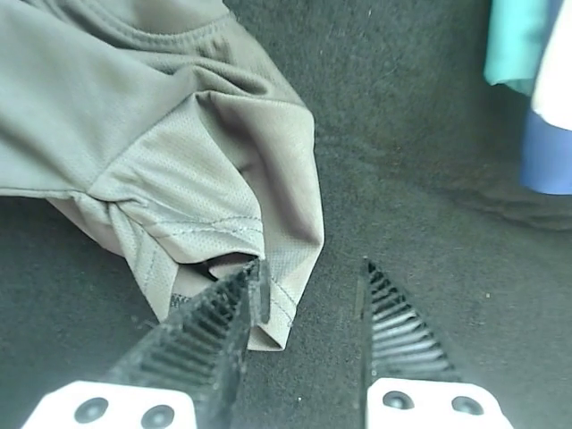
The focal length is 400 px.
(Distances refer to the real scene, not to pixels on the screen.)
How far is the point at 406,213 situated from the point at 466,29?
0.304ft

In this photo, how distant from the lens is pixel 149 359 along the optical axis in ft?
0.283

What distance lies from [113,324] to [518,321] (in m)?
0.205

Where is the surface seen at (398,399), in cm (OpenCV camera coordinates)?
(2.2, 3.6, 7.6)

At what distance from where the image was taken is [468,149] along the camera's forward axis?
0.659 feet

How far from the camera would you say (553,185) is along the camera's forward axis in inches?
6.82

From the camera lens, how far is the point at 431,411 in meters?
0.073

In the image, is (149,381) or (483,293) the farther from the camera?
(483,293)

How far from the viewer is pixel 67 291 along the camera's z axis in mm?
194

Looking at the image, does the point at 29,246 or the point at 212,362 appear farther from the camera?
the point at 29,246

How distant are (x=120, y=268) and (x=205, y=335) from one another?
0.115m

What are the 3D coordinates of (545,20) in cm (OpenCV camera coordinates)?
(11.2, -8.0, 17.1)

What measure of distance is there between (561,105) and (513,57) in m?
0.032

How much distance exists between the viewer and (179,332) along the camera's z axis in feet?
0.310

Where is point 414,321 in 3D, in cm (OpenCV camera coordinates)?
(3.2, 2.7, 9.8)

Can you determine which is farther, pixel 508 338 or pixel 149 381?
pixel 508 338

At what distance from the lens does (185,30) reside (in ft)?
0.519

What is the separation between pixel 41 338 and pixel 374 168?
180 mm

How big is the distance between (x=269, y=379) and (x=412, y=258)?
9.4cm

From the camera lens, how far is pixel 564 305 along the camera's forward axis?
0.699ft

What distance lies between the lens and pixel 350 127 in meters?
0.195
